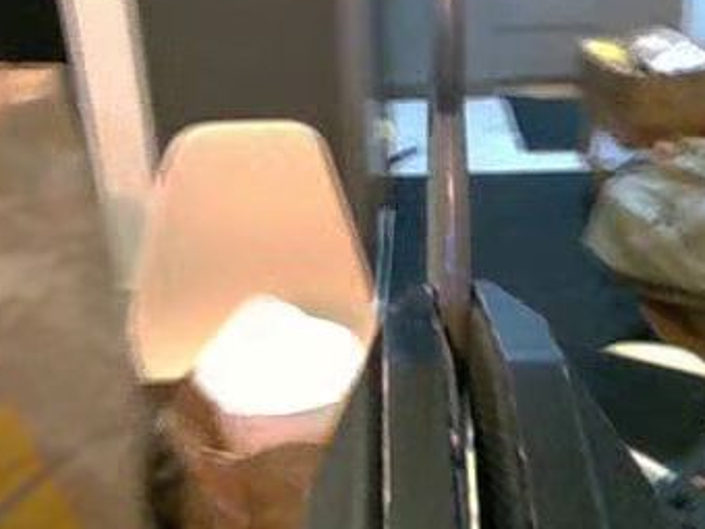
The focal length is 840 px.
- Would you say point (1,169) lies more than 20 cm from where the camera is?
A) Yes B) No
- A
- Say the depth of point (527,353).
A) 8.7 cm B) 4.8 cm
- A
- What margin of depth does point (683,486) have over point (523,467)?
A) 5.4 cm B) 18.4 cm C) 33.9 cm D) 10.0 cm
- C
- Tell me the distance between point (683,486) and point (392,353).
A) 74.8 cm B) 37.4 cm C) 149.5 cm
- B
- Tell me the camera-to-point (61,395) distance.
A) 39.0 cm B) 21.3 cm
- A
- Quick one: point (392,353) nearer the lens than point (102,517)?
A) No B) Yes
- B
